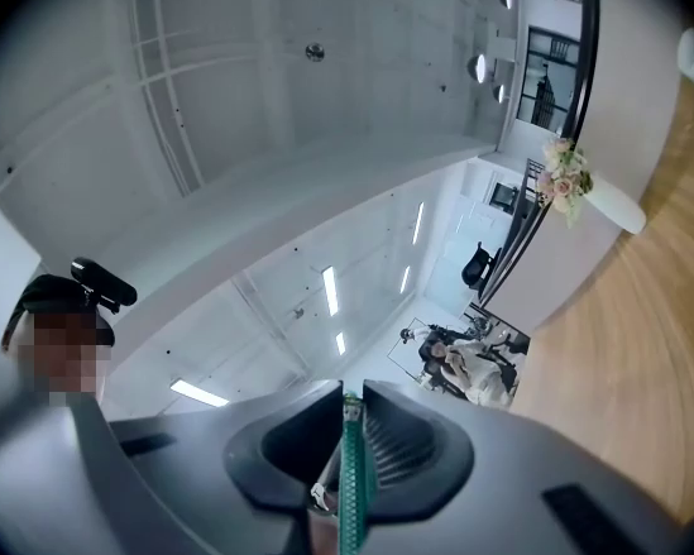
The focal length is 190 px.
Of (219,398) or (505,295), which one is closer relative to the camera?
(505,295)

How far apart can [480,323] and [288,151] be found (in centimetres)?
517.8

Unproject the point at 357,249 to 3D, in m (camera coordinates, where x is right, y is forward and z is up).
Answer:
(0.239, 4.508, 0.666)

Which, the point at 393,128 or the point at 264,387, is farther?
the point at 264,387

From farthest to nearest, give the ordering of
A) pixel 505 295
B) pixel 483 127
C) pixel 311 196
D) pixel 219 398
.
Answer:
1. pixel 483 127
2. pixel 219 398
3. pixel 311 196
4. pixel 505 295

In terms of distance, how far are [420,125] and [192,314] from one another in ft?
17.247

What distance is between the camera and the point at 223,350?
9.498ft

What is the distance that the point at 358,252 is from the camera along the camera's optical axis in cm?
460.2

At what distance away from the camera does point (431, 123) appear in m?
3.267

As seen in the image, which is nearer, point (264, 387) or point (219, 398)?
point (219, 398)

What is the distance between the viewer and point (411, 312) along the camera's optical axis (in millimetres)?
6148

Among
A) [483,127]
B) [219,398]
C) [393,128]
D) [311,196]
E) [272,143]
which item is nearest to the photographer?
[311,196]

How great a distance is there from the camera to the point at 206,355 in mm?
2662

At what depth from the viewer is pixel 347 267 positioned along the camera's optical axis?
4.555m

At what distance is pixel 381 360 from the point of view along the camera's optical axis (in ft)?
17.834

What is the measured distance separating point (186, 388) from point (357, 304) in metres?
4.677

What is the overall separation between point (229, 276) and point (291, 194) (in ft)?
2.357

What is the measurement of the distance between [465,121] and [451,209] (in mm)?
2466

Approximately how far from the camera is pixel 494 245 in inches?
168.62

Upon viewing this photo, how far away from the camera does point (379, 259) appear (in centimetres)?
551.5

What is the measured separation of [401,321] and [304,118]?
581.9 cm

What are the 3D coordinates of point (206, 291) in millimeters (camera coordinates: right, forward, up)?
(-808, 957, -74)

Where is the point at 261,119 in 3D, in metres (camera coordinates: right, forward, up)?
(-0.966, 1.691, 1.773)
